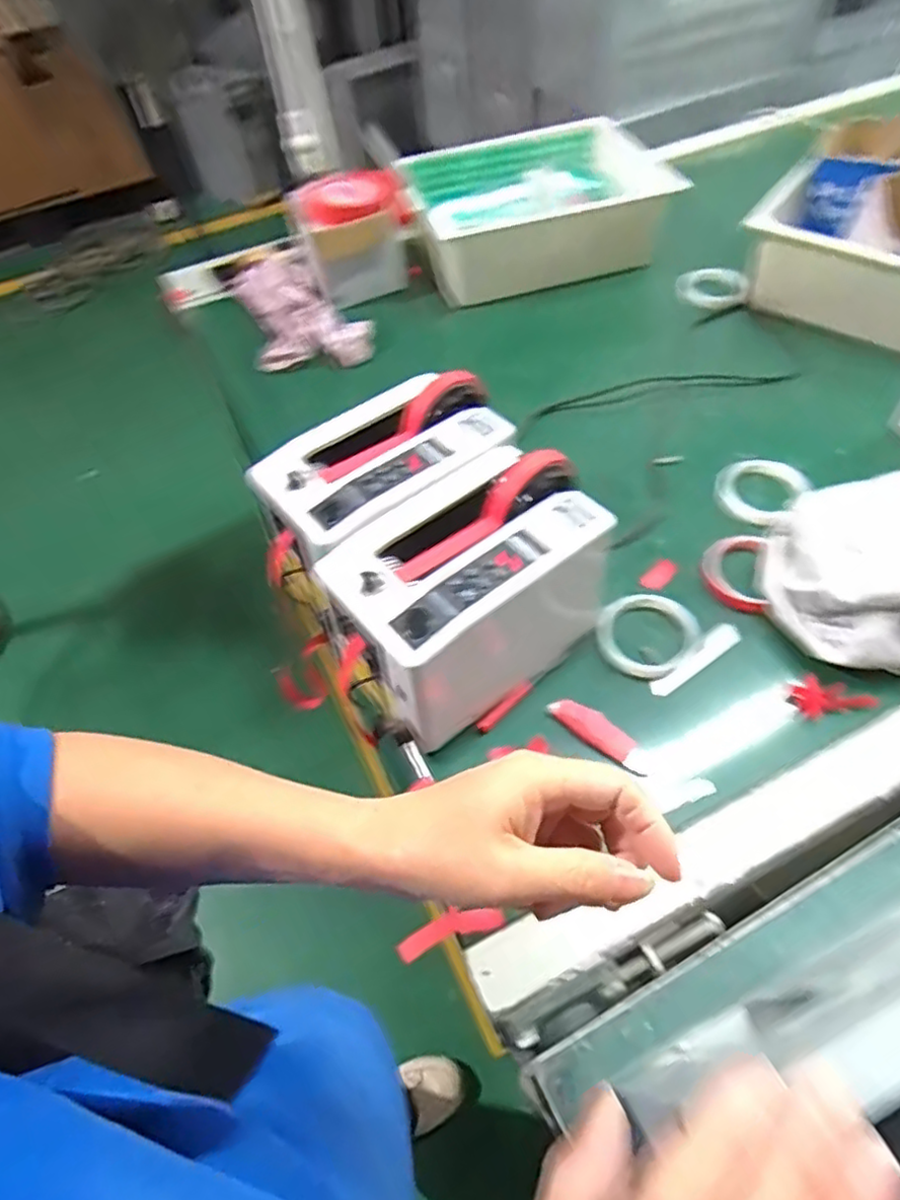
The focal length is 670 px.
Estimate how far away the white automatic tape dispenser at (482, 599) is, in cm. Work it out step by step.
Edges: (378, 684), (614, 515)
Real size ≈ 25.5 cm
Size in pixels = √((614 - 378)² + (684 - 515)²) = 290 px
Distance = focal length · real size / size in pixels = 670 · 25.5 / 290 = 58.9 cm
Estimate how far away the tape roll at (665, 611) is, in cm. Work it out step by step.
Edges: (595, 637), (701, 637)
Real size ≈ 10.0 cm
Size in pixels = 701 - 595 = 106 px
Distance = focal length · real size / size in pixels = 670 · 10.0 / 106 = 63.2 cm
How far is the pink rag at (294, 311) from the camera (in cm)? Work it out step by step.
Edges: (232, 279), (371, 358)
Real size ≈ 24.0 cm
Size in pixels = √((371 - 232)² + (358 - 279)²) = 160 px
Distance = focal length · real size / size in pixels = 670 · 24.0 / 160 = 100.5 cm
